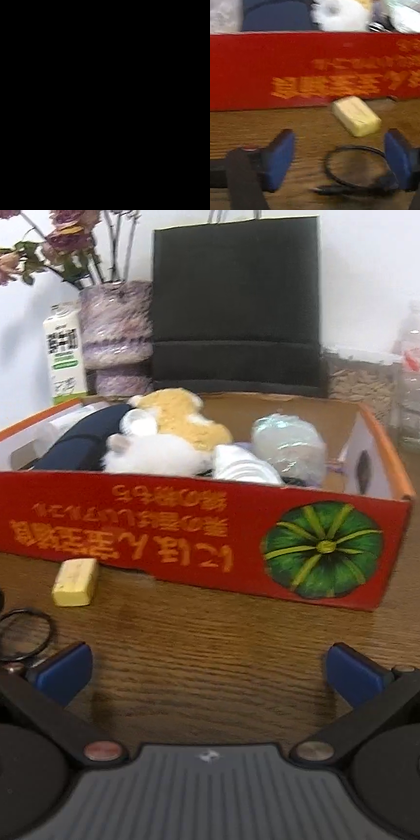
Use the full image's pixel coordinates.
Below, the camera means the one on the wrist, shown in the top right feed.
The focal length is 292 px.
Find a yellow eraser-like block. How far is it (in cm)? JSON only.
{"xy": [356, 116], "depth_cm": 21.5}
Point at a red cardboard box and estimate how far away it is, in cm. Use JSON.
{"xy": [233, 71], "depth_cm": 19.6}
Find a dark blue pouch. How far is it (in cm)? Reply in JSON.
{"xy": [276, 5], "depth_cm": 25.3}
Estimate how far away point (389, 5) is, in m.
0.35
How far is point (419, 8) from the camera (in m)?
0.35
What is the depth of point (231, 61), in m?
0.19
